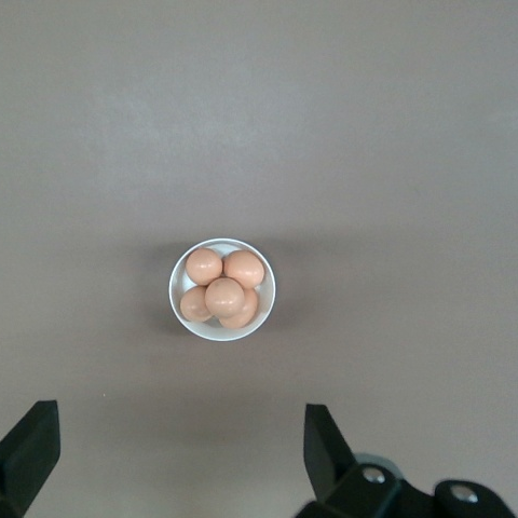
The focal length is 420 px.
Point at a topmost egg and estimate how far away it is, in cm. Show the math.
Location: (204, 263)
Opposite edges: (188, 276), (218, 256)
Size in the image = sqrt((218 - 188)^2 + (276 - 256)^2) = 36 px
Actual size ≈ 4.0 cm
Depth = focal length * actual size / size in the image = 420 * 4.0 / 36 = 46.7 cm
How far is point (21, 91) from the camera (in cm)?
47.1
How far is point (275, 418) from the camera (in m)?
0.552
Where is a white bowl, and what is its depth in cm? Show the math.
Location: (208, 329)
Opposite edges: (169, 289), (274, 289)
Size in the image = 274 - 169 = 105 px
Actual size ≈ 12.0 cm
Depth = focal length * actual size / size in the image = 420 * 12.0 / 105 = 48.0 cm
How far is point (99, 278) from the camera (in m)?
0.514
